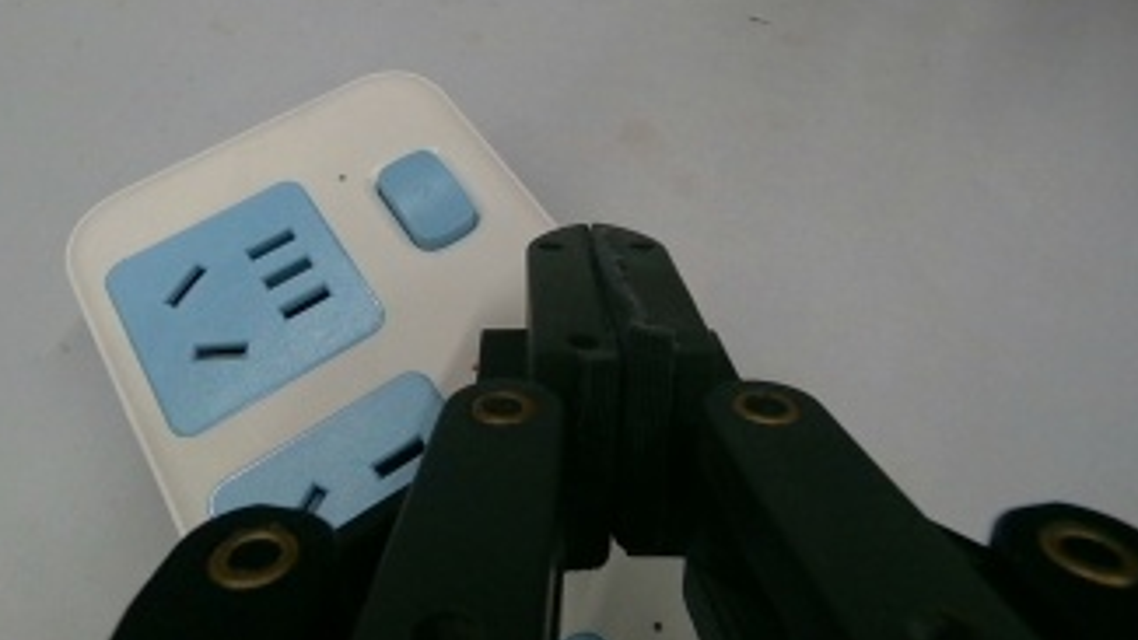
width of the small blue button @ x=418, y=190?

about 11 millimetres

